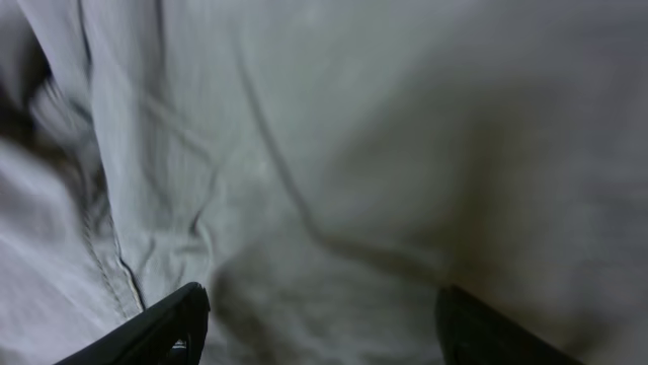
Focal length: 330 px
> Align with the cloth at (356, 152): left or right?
right
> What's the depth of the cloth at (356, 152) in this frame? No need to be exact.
113 millimetres
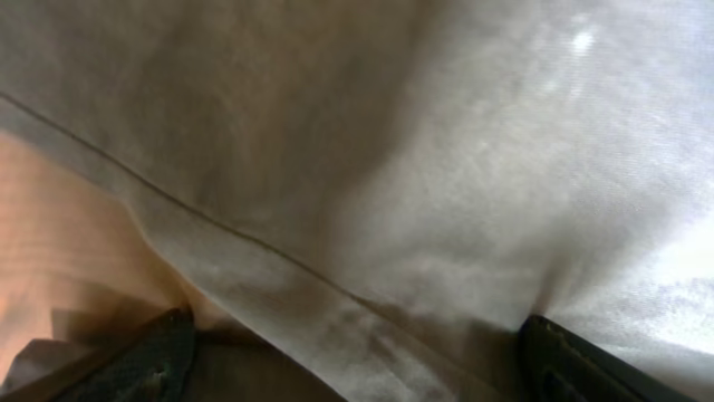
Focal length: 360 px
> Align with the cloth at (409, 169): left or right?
right
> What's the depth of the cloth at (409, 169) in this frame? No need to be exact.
76 millimetres
